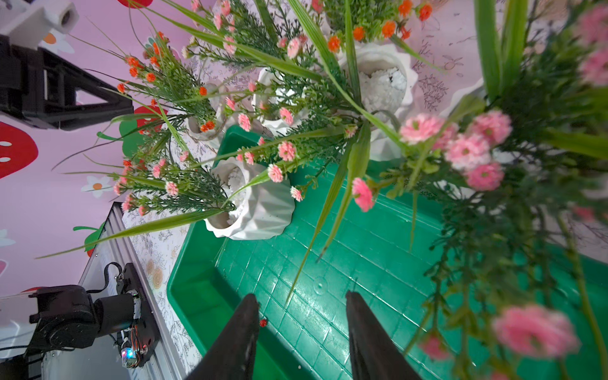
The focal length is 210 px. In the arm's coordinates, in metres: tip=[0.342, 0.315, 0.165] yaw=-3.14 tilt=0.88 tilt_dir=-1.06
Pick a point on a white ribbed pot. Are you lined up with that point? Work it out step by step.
White ribbed pot: pixel (262, 220)
Where the gripper would land if lowered straight down: (375, 277)
Offset right in the image ≈ -0.107 m
Offset up in the image ≈ 0.053 m
Image right, in the arm's axes = (cos(yaw), sin(yaw)) = (cos(-3.14), sin(-3.14)) = (-1.000, -0.002)
Image up, in the arm's axes = (-sin(yaw), cos(yaw)) = (0.002, -1.000)
Move = offset right × image right + offset up × image up = -0.107 × (-1.000, -0.002) + 0.053 × (0.002, -1.000) = (0.107, -0.053) m
Target = tip + move = (0.342, 0.315) + (0.107, -0.053) = (0.449, 0.262) m
Distance to move = √(0.107² + (-0.053)²) = 0.119 m
Lined up (within 0.02 m)? 0.119 ≥ 0.02, so no
